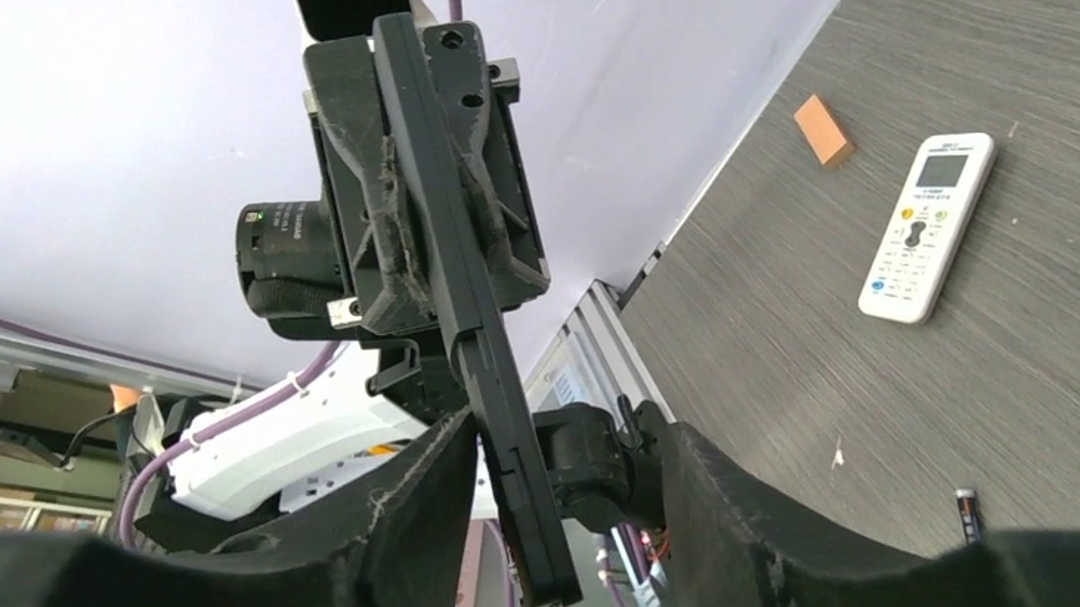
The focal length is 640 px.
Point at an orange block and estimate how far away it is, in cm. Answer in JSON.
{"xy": [832, 146], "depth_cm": 52.1}
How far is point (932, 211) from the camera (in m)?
0.42
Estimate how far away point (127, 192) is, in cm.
58.6
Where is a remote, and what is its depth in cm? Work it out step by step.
Pixel: (953, 158)
Edges: (888, 319), (964, 135)
Size in the image = √((964 - 888)² + (319 - 135)²) = 199 px
Actual size ≈ 13.1 cm
Depth = focal length × actual size / size in the image = 640 × 13.1 / 199 = 42.1 cm
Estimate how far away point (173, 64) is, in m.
0.53
